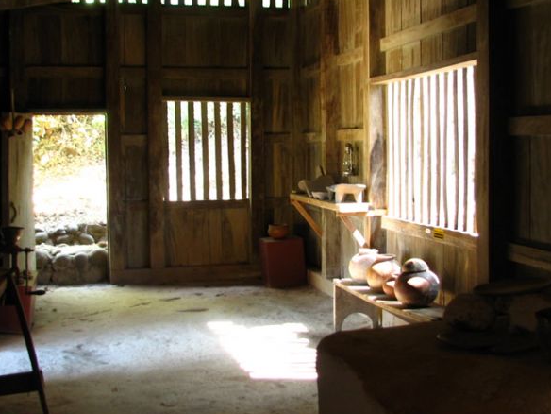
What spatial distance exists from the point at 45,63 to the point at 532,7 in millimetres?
6451

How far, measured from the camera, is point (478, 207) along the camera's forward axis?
16.6 ft

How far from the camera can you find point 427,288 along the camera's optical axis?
5.73m

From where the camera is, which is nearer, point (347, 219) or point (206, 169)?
point (347, 219)

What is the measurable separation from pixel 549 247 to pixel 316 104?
508 centimetres

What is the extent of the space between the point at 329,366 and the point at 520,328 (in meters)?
1.02

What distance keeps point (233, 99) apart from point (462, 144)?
4.64 meters

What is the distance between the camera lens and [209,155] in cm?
988

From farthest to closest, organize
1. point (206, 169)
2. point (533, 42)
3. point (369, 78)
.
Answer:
point (206, 169) → point (369, 78) → point (533, 42)

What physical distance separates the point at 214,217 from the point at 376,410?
7233 millimetres

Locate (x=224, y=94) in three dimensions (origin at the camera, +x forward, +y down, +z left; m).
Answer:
(9.76, -1.52, 0.69)

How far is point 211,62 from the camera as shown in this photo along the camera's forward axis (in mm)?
9693

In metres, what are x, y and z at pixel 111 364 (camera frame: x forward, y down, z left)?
(6.02, 1.31, 1.37)

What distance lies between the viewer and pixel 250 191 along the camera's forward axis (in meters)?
9.82

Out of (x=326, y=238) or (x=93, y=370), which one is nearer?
(x=93, y=370)

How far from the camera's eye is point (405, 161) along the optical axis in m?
6.83

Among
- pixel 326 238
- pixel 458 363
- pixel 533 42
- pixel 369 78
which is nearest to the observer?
pixel 458 363

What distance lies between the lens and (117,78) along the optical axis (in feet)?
30.6

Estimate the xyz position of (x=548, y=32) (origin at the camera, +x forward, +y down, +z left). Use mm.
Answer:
(4546, -1087, -1706)

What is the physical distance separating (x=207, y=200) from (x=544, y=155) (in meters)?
5.88

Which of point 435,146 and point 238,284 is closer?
point 435,146

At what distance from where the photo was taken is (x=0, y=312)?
691 centimetres

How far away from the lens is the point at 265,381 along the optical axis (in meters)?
5.54
